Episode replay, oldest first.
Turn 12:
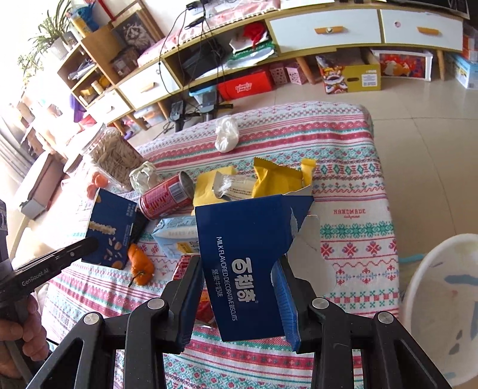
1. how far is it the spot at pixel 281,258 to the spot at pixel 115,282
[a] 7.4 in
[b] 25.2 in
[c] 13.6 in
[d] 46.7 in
c
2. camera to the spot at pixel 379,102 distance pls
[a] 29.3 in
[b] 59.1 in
a
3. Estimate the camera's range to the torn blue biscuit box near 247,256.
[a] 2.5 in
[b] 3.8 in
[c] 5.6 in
b
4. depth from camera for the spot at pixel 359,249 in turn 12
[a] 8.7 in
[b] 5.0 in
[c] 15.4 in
a
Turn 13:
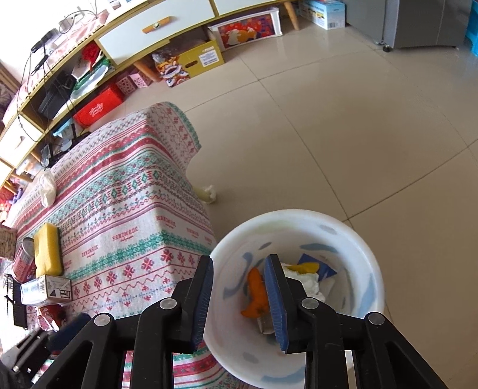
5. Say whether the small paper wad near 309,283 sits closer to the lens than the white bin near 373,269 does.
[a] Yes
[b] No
b
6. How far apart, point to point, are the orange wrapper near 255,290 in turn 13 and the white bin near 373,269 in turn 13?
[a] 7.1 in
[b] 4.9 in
a
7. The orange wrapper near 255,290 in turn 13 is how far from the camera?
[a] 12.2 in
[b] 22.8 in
a
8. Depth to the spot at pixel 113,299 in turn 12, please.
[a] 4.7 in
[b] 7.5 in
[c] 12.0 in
c
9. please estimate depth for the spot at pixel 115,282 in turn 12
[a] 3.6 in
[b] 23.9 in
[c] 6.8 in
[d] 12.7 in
d
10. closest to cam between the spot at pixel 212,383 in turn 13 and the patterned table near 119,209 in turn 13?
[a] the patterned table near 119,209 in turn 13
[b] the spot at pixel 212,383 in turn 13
b
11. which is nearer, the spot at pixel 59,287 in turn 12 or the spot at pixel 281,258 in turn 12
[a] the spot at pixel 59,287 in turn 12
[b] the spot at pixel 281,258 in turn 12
b
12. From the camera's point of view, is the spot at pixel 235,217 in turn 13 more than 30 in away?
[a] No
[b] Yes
a
